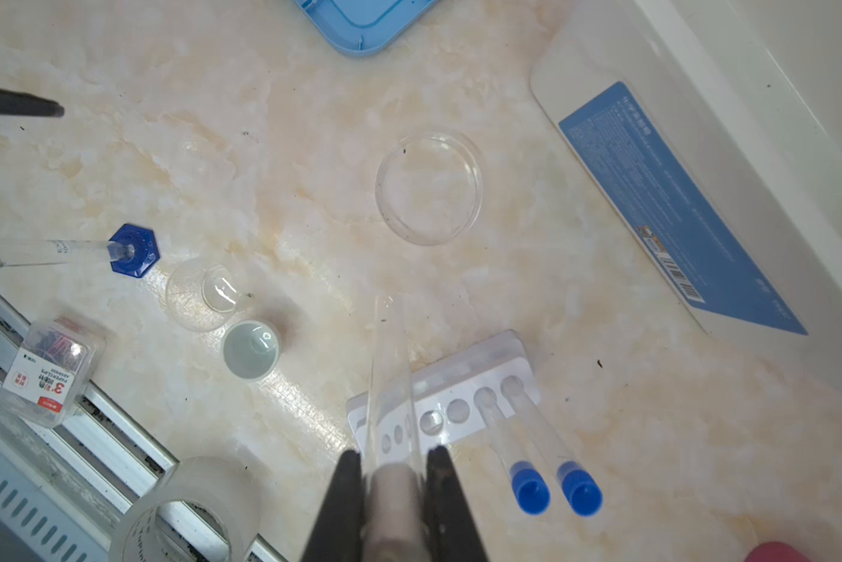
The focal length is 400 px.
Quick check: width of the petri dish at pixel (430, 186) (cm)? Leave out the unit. 9.3
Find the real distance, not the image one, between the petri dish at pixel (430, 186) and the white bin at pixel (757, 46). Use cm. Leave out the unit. 30.9
